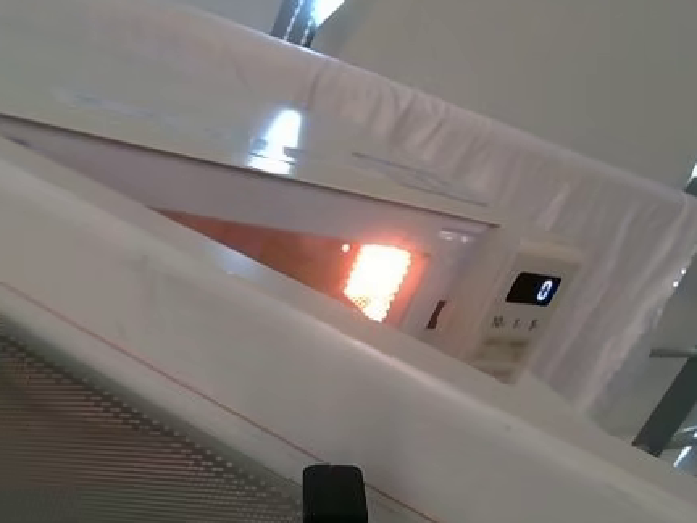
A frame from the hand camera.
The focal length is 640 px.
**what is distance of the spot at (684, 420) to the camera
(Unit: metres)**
about 1.925 metres

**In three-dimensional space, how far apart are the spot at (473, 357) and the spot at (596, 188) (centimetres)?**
about 70.9 centimetres

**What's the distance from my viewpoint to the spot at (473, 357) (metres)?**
about 0.459 metres

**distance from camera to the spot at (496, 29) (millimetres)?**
about 1045 millimetres

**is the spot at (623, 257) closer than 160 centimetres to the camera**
yes

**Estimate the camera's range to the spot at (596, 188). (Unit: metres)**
about 1.068 metres

